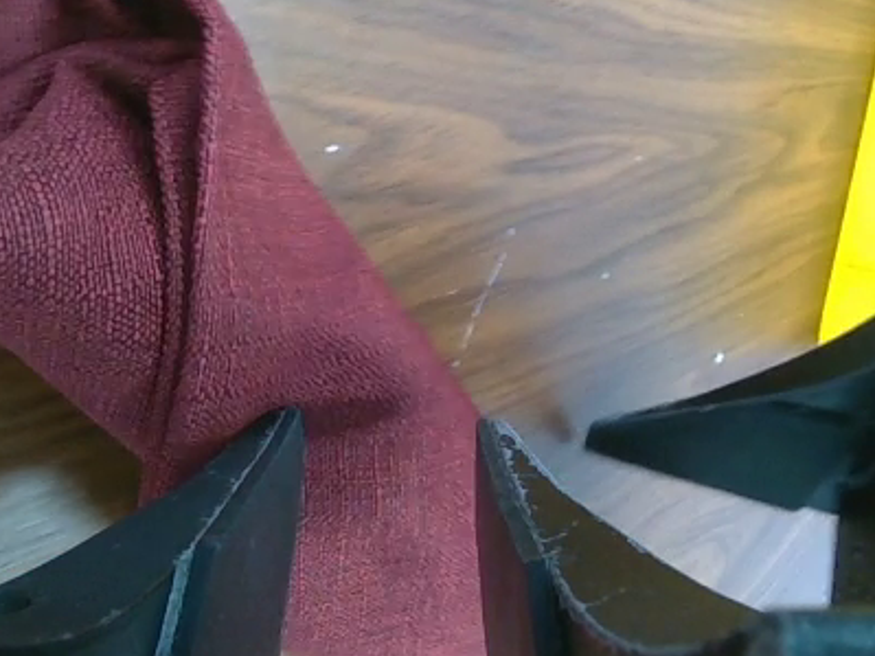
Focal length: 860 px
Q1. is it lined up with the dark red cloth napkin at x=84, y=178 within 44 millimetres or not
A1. nope

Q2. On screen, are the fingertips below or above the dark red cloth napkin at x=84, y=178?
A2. below

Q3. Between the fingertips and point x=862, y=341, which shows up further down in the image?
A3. the fingertips

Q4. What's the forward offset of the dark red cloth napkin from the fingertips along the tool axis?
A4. 8 millimetres

